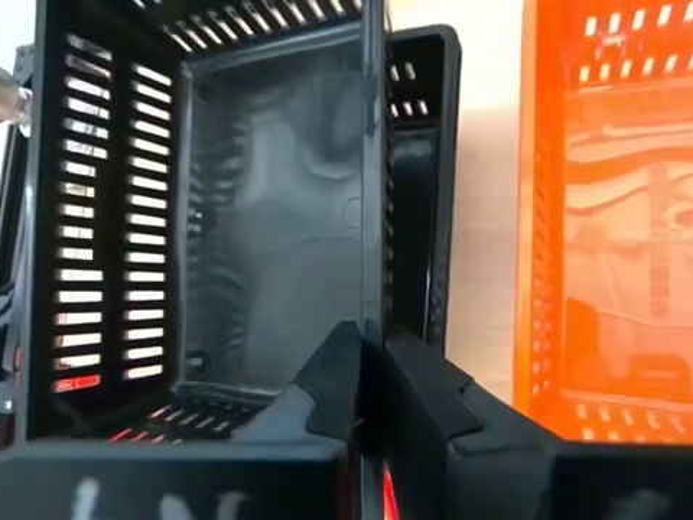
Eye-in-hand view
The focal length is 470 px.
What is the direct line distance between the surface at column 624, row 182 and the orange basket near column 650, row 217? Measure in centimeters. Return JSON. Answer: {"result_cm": 2.7}
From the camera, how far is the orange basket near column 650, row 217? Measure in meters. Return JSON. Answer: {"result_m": 0.302}
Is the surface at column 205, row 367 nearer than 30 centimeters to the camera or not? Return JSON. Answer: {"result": true}
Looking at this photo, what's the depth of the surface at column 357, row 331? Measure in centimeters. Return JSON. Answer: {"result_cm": 9.7}
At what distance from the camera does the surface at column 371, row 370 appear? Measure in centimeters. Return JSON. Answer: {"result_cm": 9.8}
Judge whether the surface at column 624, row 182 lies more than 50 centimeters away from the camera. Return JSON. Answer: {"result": false}
